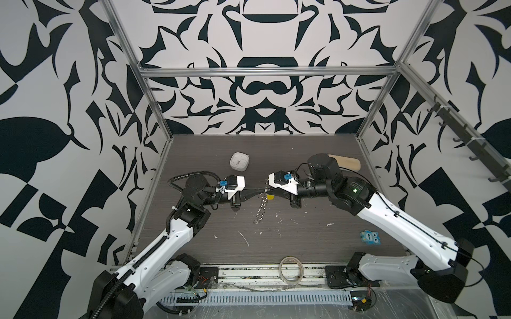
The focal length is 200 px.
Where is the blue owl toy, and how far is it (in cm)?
(373, 238), 83.3 cm
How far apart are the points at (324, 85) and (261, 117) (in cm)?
37.2
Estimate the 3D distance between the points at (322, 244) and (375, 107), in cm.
77.6
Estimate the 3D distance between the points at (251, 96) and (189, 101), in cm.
33.6
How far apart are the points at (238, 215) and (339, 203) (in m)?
0.532
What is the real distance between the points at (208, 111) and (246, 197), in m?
0.681
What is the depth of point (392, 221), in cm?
43.7
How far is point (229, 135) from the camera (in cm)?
126.5
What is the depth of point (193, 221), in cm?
54.8
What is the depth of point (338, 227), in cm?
88.0
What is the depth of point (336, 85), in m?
1.031
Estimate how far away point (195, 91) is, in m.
1.039
